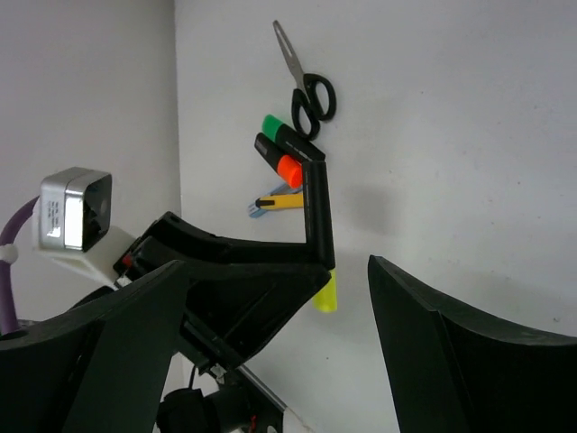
Estimate the distance between the camera and the scissors. 14.8 inches
Is my end effector aligned on the scissors inside 2 inches? Yes or no? no
